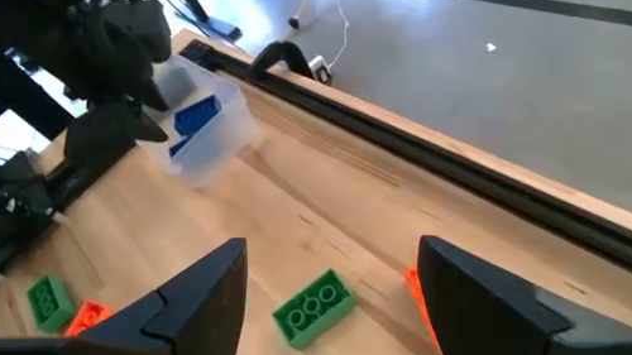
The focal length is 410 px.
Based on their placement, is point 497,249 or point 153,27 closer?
point 497,249

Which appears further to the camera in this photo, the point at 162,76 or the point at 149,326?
the point at 162,76

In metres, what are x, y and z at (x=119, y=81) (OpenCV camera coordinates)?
(-0.181, -0.088, 0.369)

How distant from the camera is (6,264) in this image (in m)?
0.526

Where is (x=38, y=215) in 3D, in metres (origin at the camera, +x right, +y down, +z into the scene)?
(-0.371, 0.051, 0.527)

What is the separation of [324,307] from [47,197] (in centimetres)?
43.7

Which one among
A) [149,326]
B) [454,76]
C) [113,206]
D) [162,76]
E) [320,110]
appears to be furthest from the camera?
[454,76]

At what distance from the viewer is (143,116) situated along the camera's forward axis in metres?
0.376

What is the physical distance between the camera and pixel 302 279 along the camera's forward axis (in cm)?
37.5

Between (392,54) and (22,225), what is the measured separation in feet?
5.346

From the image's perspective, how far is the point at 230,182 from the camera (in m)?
0.478

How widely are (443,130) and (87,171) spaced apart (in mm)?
1224

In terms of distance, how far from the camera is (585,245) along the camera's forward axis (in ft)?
1.028

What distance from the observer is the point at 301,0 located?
94.67 inches

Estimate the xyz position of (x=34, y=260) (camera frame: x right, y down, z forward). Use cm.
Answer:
(-36.8, 10.9, 51.4)

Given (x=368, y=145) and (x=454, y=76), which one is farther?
(x=454, y=76)

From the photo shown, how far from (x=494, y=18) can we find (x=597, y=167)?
83.5cm

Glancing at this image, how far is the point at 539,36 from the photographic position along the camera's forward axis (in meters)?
1.620

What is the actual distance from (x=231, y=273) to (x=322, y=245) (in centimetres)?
30.6

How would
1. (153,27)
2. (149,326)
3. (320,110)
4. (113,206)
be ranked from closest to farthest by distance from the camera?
1. (149,326)
2. (153,27)
3. (320,110)
4. (113,206)

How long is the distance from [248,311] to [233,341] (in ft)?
0.983

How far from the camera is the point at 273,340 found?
1.148ft

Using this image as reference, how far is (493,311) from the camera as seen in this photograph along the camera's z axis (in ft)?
0.238
